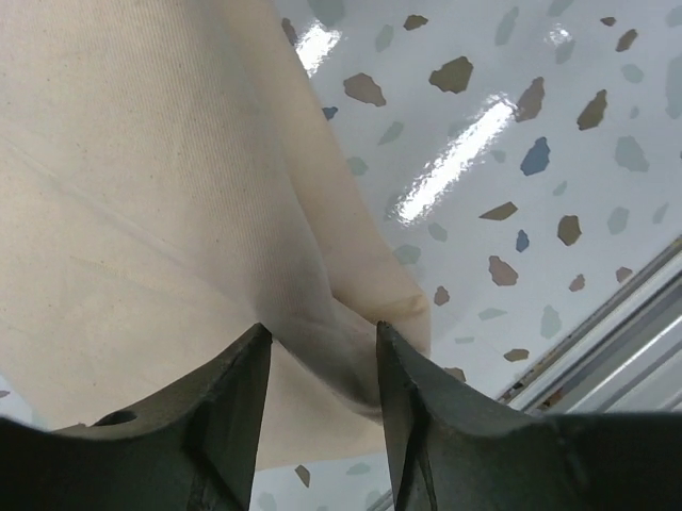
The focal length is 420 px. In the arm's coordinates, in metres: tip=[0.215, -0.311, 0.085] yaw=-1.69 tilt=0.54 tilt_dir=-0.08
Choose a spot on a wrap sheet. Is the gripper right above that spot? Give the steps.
Wrap sheet: at (131, 297)
Spot straight below the gripper: (324, 327)
Gap right in the image ≈ -0.095 m
Gap up in the image ≈ -0.008 m (measured in the arm's xy plane; from this camera angle, the point appears above the landing spot)
Image right, in the arm's axes = (cos(yaw), sin(yaw)) = (cos(-1.69), sin(-1.69)) = (-0.119, -0.993)
Image up, in the arm's axes = (-sin(yaw), cos(yaw)) = (0.993, -0.119)
Move = gap right × image right + gap up × image up = -0.095 × (-0.119, -0.993) + (-0.008) × (0.993, -0.119) = (0.003, 0.095) m
New position = tip + move = (0.215, -0.311) + (0.003, 0.095) = (0.218, -0.216) m
Distance to move = √(0.003² + 0.095²) = 0.095 m
Lined up (within 0.02 m)? 0.095 ≥ 0.02, so no
